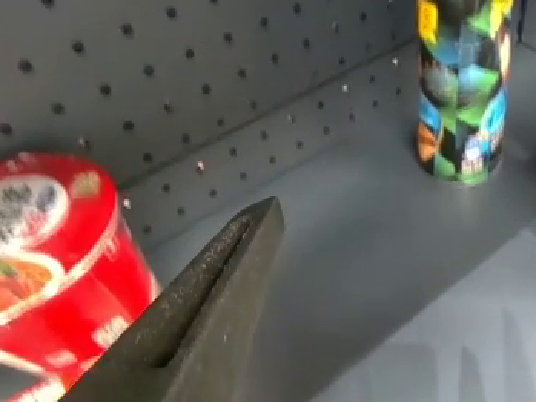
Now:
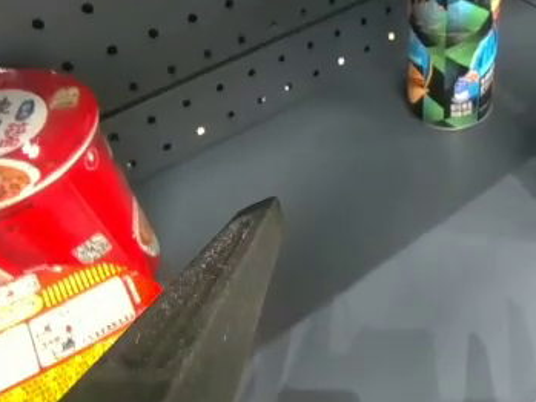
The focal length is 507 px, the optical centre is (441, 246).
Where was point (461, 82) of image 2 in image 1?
[472, 140]
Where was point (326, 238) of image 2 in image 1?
[343, 304]
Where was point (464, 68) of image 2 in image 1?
[474, 128]
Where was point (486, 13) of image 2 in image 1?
[496, 75]
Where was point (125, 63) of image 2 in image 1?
[140, 138]
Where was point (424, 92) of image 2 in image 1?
[435, 150]
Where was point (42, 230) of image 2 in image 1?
[64, 323]
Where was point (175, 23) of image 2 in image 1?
[189, 96]
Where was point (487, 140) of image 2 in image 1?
[499, 192]
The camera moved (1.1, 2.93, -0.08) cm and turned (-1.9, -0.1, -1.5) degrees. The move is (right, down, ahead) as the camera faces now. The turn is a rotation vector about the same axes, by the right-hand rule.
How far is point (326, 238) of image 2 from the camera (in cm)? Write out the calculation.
Same point in image 1: (343, 304)
Lens distortion: small
Without the rotation = (343, 304) rotated by (1.9, 0.1, 1.5) degrees = (343, 284)
Parallax in y = 284 − 238 = 46 px
Pixels from centre = 284 − 246 = 38 px
Depth = (focal length × move down − pixels from centre × move ahead) / parallax = (507 × 2.93 − 38 × (-0.08)) / 46 = (1485.51 − (-3.04)) / 46 = 1488.55 / 46 = 32.4 cm
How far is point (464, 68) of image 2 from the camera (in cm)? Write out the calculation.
Same point in image 1: (474, 128)
Lens distortion: small
Without the rotation = (474, 128) rotated by (1.9, 0.1, 1.5) degrees = (478, 111)
Parallax in y = 111 − 68 = 43 px
Pixels from centre = 111 − 246 = -135 px
Depth = (focal length × move down − pixels from centre × move ahead) / parallax = (507 × 2.93 − (-135) × (-0.08)) / 43 = (1485.51 − 10.8) / 43 = 1474.71 / 43 = 34.3 cm
